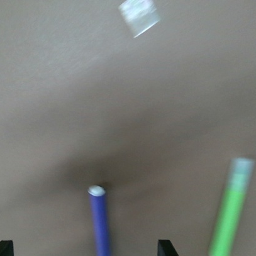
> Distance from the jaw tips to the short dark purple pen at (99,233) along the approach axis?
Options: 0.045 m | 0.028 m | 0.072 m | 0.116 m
0.116 m
